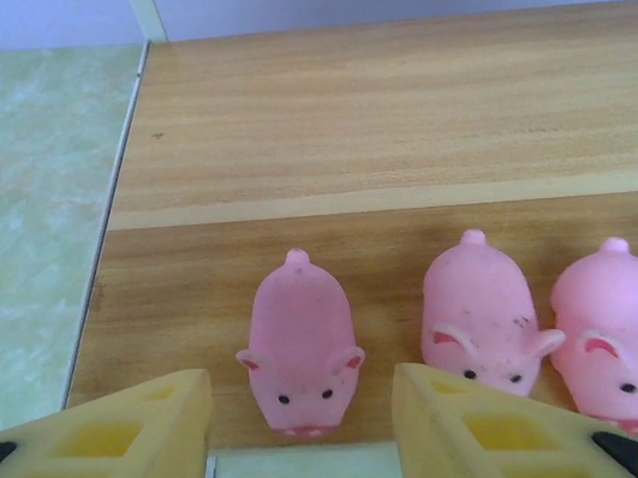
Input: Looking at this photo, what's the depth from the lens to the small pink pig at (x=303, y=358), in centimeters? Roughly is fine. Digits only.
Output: 12
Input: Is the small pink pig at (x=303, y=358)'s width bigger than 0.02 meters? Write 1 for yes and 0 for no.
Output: 1
